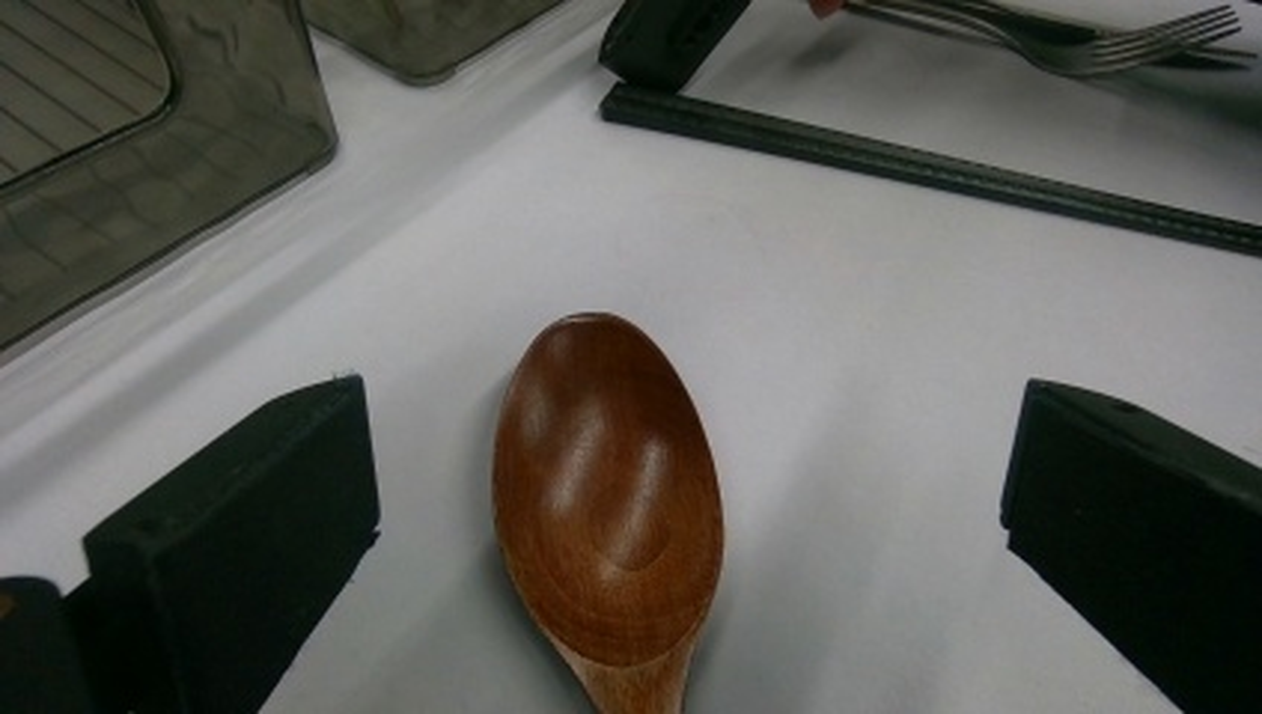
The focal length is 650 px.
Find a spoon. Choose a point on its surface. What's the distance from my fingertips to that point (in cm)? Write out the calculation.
Where the fingertips would meet: pixel (689, 394), depth ≈ 11.2 cm
Spoon: pixel (605, 483), depth ≈ 12.4 cm
Ahead = object depth - fingertip depth = 12.4 - 11.2 = 1.2 cm
Right of the fingertips ≈ -1.5 cm
Down from the fingertips ≈ 1.8 cm
Distance = √(ahead² + right² + down²) = √(1.2² + (-1.5)² + 1.8²) = 2.6 cm
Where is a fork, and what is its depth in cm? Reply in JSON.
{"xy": [1120, 52], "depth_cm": 23.5}
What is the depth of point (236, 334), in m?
0.144
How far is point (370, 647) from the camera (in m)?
0.111
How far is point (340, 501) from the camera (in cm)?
7.5
